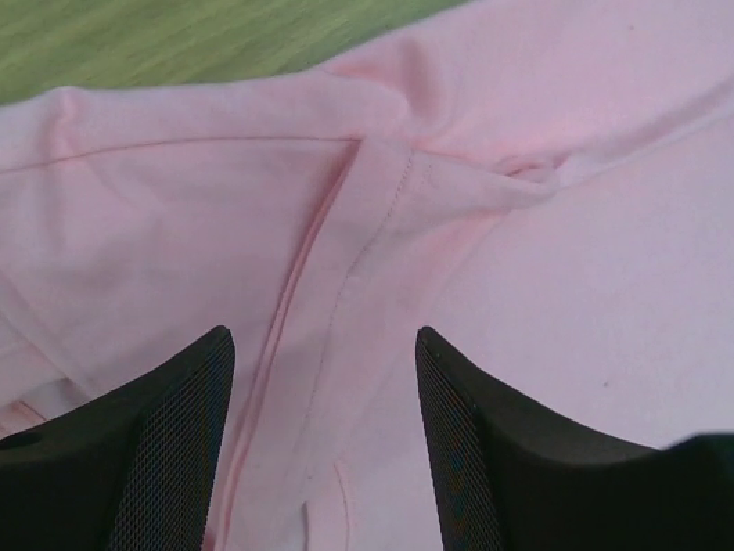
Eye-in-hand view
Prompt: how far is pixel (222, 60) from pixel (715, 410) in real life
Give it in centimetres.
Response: 27.4

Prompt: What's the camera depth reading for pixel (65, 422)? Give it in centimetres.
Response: 8.1

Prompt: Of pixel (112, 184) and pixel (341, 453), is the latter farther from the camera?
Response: Yes.

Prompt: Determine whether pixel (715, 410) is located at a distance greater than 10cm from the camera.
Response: Yes.

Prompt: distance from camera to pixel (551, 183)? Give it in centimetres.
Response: 22.3

